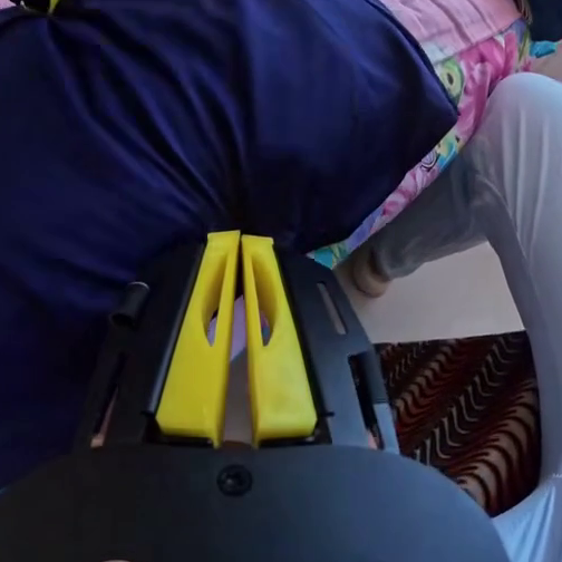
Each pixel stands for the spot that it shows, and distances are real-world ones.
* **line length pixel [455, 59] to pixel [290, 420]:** 14.1 in.
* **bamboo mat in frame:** NO.
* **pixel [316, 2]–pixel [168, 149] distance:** 6.1 in.
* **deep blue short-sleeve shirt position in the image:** [98, 133]
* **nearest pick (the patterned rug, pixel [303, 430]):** Pixel [303, 430].
